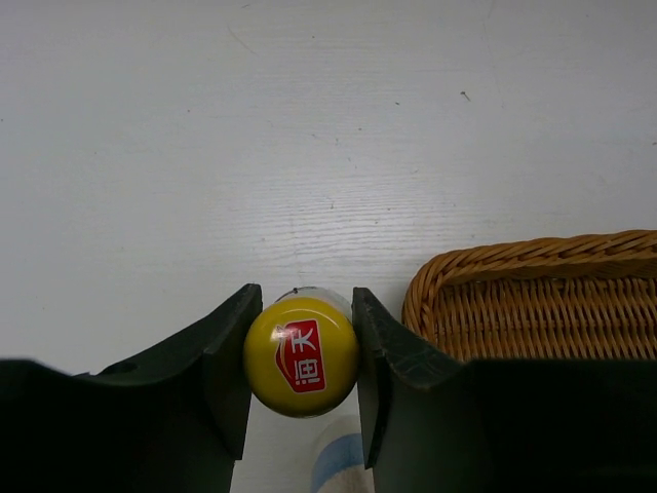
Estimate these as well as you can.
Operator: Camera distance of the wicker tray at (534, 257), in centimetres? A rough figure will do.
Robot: 24
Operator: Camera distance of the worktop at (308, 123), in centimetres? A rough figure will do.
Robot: 32
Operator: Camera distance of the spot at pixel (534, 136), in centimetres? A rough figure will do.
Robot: 32
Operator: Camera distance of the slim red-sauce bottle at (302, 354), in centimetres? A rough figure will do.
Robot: 11
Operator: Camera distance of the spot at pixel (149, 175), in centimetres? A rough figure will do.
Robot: 32
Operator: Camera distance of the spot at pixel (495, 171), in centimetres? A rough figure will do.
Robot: 31
